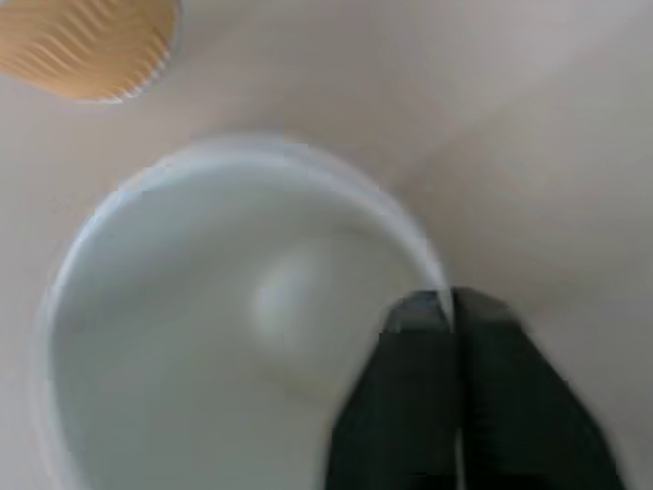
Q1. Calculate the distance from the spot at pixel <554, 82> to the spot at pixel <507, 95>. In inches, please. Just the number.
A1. 0.6

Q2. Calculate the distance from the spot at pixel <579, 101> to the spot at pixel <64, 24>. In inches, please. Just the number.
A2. 5.7

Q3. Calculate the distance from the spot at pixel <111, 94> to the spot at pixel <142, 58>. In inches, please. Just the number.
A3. 0.7

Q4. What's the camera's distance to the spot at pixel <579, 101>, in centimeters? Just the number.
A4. 17.6

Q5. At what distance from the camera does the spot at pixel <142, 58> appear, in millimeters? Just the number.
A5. 191

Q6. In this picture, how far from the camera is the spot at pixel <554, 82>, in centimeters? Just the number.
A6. 17.8

